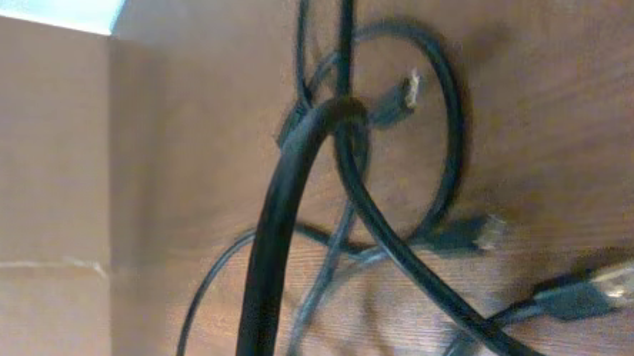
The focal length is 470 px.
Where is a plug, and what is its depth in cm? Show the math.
Location: (581, 295)
Endpoints: (594, 270), (604, 313)
Apparent size = sqrt((604 - 594)^2 + (313 - 270)^2) = 44 px
True size ≈ 1.4 cm
Distance from the camera = focal length * true size / apparent size = 470 * 1.4 / 44 = 15.0 cm
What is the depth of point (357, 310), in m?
0.245
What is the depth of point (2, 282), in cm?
69.1
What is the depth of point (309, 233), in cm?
28.4
